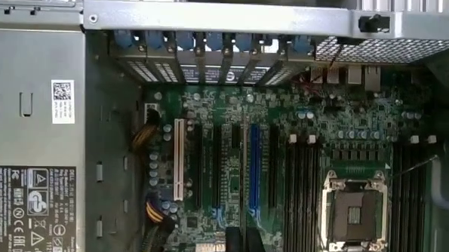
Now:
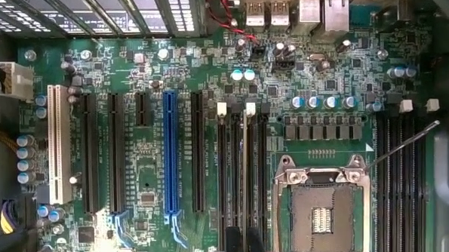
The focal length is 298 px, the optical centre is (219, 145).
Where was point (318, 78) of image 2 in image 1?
[355, 117]
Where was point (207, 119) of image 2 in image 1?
[279, 144]
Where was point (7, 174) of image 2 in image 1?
[140, 179]
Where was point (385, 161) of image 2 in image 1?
[399, 176]
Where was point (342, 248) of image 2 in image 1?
[367, 235]
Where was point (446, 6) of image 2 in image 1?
[443, 81]
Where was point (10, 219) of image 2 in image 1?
[158, 211]
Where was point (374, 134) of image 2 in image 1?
[391, 157]
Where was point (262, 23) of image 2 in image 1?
[320, 81]
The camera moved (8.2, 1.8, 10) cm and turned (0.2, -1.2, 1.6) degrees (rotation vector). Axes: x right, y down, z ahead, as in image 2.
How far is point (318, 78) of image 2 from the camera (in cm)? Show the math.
Same point in image 1: (355, 117)
Lens distortion: small
With the camera's turn undone = (355, 117) rotated by (-0.2, 1.2, -1.6) degrees = (362, 114)
Parallax in x = 362 - 318 = 44 px
Pixels from centre = 362 - 219 = 143 px
Depth = (focal length * move right - pixels from centre * move ahead) / parallax = (298 * 8.2 - 143 * 10) / 44 = (2443.6 - 1430) / 44 = 1013.6 / 44 = 23.0 cm
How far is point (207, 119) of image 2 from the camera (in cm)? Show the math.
Same point in image 1: (279, 144)
Lens distortion: small
With the camera's turn undone = (279, 144) rotated by (-0.2, 1.2, -1.6) degrees = (285, 143)
Parallax in x = 285 - 207 = 78 px
Pixels from centre = 285 - 219 = 66 px
Depth = (focal length * move right - pixels from centre * move ahead) / parallax = (298 * 8.2 - 66 * 10) / 78 = (2443.6 - 660) / 78 = 1783.6 / 78 = 22.9 cm
